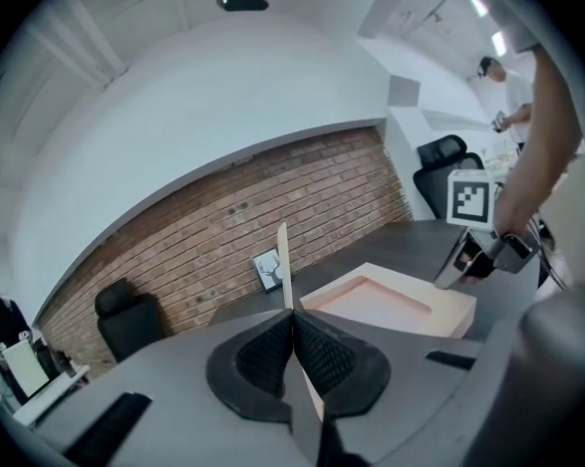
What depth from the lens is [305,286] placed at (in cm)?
60.0

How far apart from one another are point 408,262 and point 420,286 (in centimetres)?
21.3

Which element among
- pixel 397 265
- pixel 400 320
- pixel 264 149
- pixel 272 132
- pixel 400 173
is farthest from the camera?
pixel 400 173

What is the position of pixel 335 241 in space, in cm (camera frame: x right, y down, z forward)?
(24.5, 4.5, 83.7)

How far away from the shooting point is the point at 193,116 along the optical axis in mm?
572

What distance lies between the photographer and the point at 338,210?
843 millimetres

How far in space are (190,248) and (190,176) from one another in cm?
37.0

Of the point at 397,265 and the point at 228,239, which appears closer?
the point at 397,265

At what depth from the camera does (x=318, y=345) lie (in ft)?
0.25

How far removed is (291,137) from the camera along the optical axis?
0.70 m

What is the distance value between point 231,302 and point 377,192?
110.2cm

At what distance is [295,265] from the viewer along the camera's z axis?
0.80m

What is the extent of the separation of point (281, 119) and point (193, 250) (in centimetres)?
81.2

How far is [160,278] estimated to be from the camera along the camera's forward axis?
0.67m

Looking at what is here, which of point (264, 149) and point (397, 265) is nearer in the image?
point (397, 265)

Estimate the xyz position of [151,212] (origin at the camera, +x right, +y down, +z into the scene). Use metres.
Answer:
(-0.798, -0.126, 0.661)

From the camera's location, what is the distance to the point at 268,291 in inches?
27.00

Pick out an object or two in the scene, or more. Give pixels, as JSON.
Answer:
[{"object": "thin cover", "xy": [284, 270]}]
